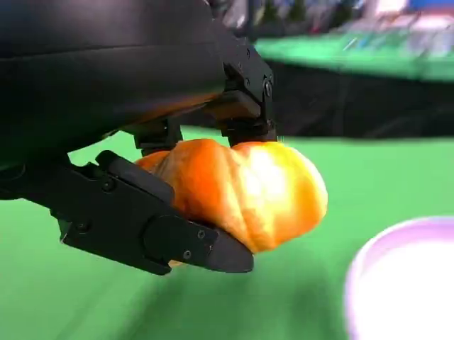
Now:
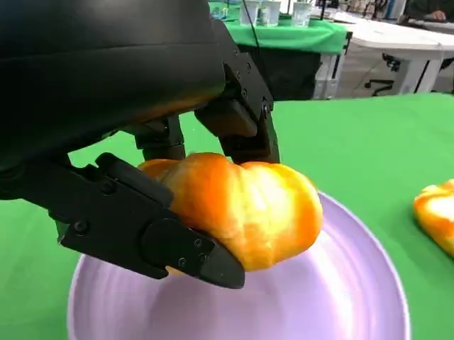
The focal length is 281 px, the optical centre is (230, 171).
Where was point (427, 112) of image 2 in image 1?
out of view
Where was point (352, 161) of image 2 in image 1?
out of view
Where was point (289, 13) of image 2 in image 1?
out of view
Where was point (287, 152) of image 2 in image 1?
out of view
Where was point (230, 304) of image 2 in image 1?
out of view
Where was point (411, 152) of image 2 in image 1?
out of view
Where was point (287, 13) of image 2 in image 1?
out of view
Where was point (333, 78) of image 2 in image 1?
out of view
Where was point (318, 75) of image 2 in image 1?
out of view
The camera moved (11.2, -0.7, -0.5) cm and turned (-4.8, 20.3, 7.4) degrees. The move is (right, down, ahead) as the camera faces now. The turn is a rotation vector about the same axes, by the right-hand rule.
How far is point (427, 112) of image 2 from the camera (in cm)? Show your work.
Match in image 1: out of view, so can't triangulate
Estimated depth ≈ 53.3 cm
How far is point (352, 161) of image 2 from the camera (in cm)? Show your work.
Match in image 1: out of view, so can't triangulate
Estimated depth ≈ 35.3 cm
